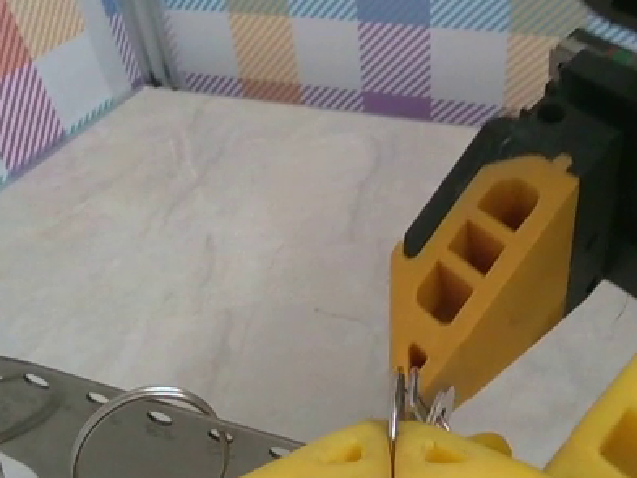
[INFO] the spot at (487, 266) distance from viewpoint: 13.3 cm.
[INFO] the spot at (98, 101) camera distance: 81.9 cm.
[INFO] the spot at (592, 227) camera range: 14.3 cm.
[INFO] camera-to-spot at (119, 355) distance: 47.1 cm.
